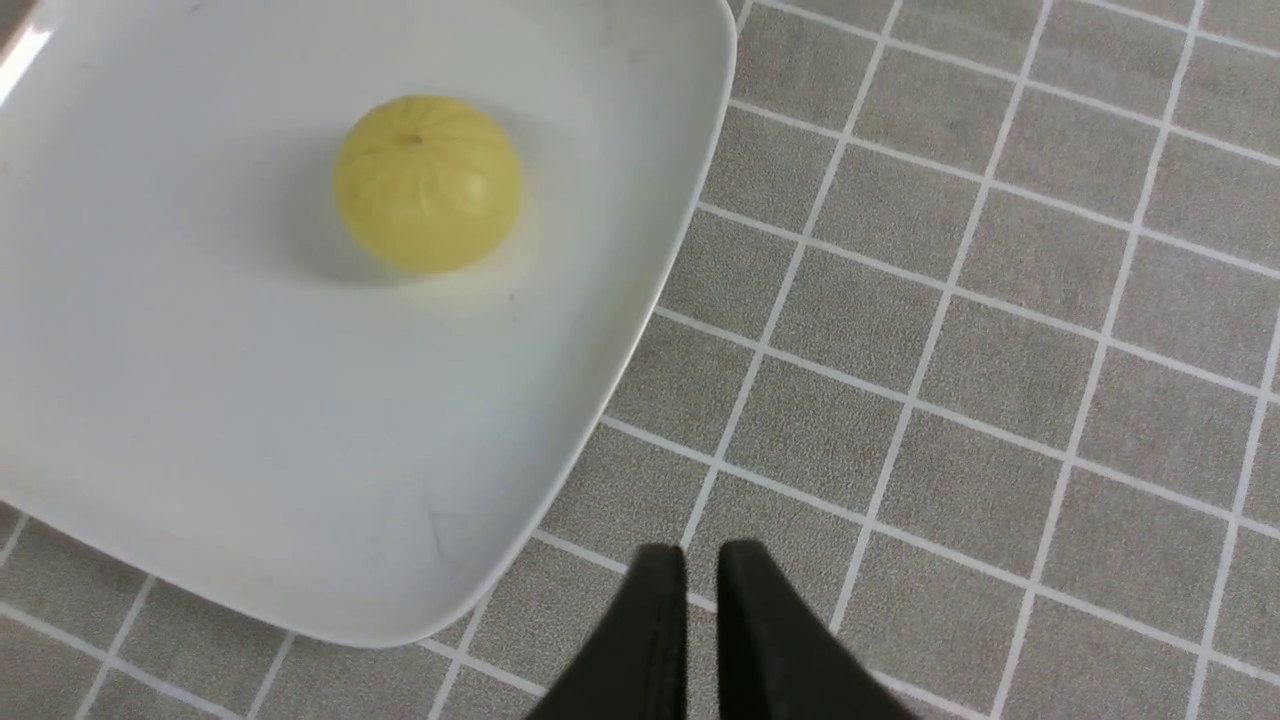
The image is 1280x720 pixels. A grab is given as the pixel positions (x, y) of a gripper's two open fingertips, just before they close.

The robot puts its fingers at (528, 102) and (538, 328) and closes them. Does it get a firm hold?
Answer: No

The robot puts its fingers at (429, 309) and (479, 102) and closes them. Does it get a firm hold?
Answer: Yes

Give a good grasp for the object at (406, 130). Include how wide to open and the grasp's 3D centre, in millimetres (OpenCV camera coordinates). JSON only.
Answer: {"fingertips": [[325, 259], [546, 146]], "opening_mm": 77, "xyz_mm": [-69, -55, 284]}

